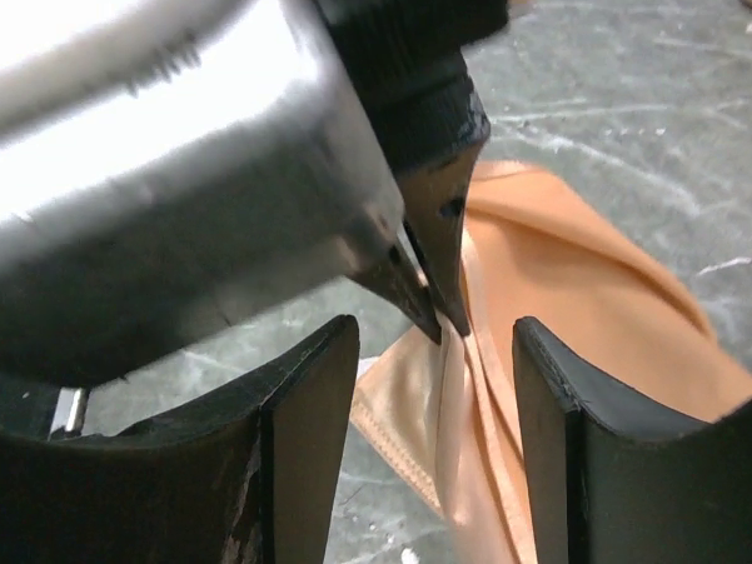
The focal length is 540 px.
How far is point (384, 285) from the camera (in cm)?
15.6
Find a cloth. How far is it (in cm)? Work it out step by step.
Location: (554, 269)
Edges: (386, 460), (649, 257)
Size in pixels = √((649 - 386)² + (460 - 257)²) = 332 px
Physical size ≈ 14.2 cm
Depth = focal length × physical size / size in pixels = 540 × 14.2 / 332 = 23.1 cm
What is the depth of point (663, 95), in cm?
34.3
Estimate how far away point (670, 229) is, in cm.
27.5
